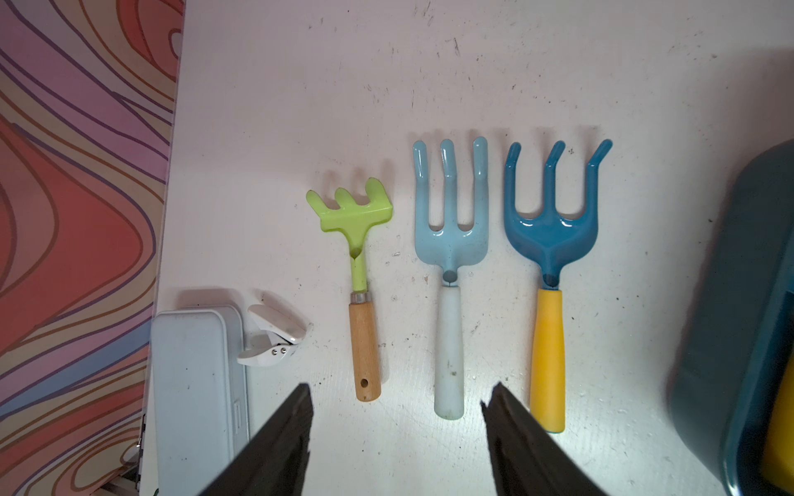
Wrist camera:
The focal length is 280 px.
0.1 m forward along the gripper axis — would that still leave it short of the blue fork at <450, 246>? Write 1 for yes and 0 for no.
1

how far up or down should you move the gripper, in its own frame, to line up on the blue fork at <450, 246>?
0.024 m down

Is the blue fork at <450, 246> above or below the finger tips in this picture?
above

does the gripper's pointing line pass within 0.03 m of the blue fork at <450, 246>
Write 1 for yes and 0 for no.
0

